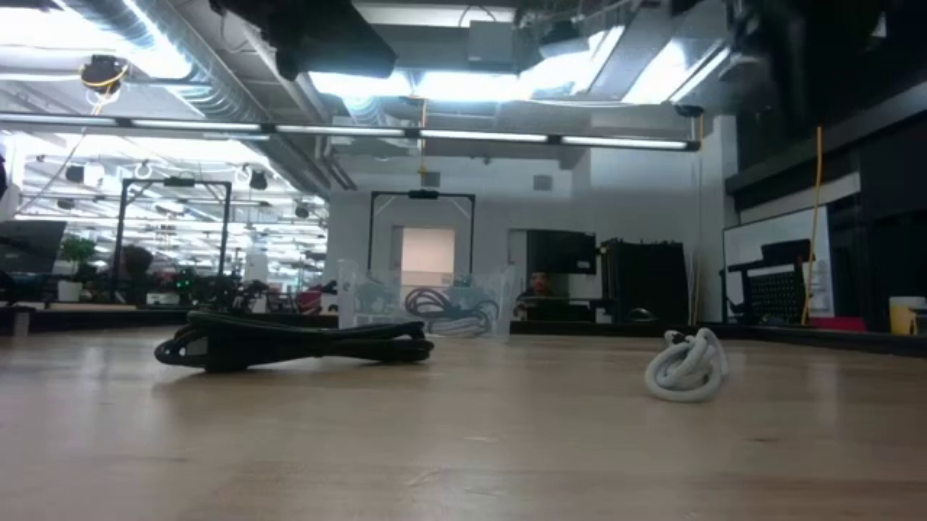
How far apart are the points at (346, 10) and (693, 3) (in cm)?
25.1
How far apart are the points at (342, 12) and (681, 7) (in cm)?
24.8
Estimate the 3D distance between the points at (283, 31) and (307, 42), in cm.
5.4
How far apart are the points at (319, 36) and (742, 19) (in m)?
0.31
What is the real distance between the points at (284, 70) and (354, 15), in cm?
10.5
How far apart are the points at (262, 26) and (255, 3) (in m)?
0.02
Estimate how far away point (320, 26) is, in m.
0.36
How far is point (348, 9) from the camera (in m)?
0.37
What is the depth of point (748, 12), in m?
0.33
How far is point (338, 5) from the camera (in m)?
0.37
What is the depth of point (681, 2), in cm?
30.7
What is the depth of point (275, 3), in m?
0.32
